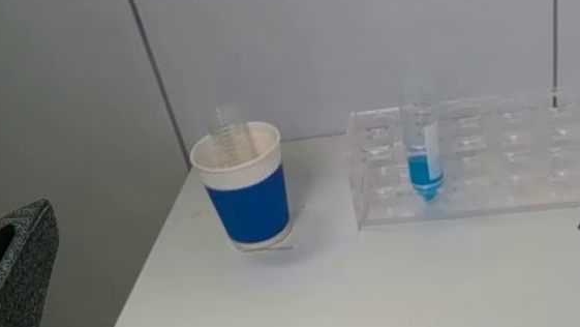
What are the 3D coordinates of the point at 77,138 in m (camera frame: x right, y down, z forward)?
(-0.274, -0.031, 0.860)

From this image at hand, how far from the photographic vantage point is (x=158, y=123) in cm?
81.6

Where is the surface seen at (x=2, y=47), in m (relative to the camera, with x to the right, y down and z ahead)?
(-0.337, -0.135, 0.793)

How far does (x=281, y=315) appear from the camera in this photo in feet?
1.718

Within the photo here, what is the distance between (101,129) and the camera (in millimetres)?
842

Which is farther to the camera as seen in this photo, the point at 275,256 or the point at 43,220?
the point at 275,256

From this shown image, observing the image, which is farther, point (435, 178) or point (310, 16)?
point (310, 16)

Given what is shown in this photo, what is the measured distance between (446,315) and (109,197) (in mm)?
557

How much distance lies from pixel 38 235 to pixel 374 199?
1.721 ft

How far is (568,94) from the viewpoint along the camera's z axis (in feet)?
2.211

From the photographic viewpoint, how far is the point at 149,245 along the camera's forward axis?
94.2 cm

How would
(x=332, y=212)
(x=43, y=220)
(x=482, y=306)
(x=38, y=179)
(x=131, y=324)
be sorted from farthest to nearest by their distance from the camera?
(x=38, y=179)
(x=332, y=212)
(x=131, y=324)
(x=482, y=306)
(x=43, y=220)

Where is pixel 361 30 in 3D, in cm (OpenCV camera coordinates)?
(7.1, -13.1, 68.8)

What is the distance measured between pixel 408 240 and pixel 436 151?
79 millimetres

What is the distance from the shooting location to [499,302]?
19.03 inches

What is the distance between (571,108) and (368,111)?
7.89 inches

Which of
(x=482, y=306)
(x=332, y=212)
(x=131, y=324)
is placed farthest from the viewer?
(x=332, y=212)

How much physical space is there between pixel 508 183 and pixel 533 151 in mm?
48

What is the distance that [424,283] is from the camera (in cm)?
52.0

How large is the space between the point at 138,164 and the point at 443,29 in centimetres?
41.7

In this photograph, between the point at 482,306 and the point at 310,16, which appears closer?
the point at 482,306

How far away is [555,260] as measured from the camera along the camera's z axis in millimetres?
509

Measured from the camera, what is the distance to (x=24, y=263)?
0.339 feet
